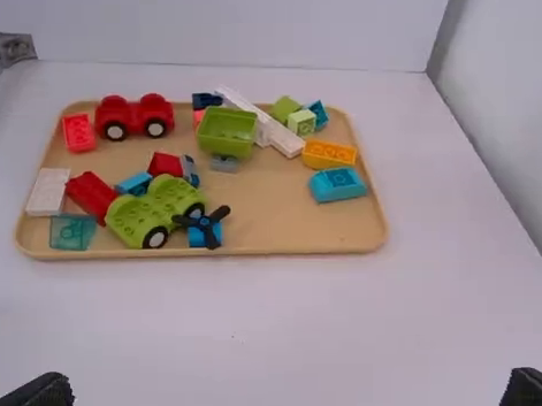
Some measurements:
Prompt: What's the distance from my viewpoint to the orange-yellow brick at 330,153?
(A) 556 millimetres
(B) 1054 millimetres
Response: A

Prompt: how much farther is the red car at 135,117 compared to the white plate at 48,191
(A) 23 millimetres
(B) 93 millimetres
(C) 59 millimetres
(D) 37 millimetres
Response: B

Prompt: which of the green bin-shaped block at 228,131 and pixel 224,32 does the camera see from farther away
(A) pixel 224,32
(B) the green bin-shaped block at 228,131
Response: A

Prompt: Tell me the distance between the camera and pixel 302,110.
(A) 911 millimetres
(B) 601 millimetres
Response: B

Prompt: Estimate depth: the blue brick at 337,184.
(A) 58 millimetres
(B) 517 millimetres
(C) 249 millimetres
(D) 120 millimetres
Response: B

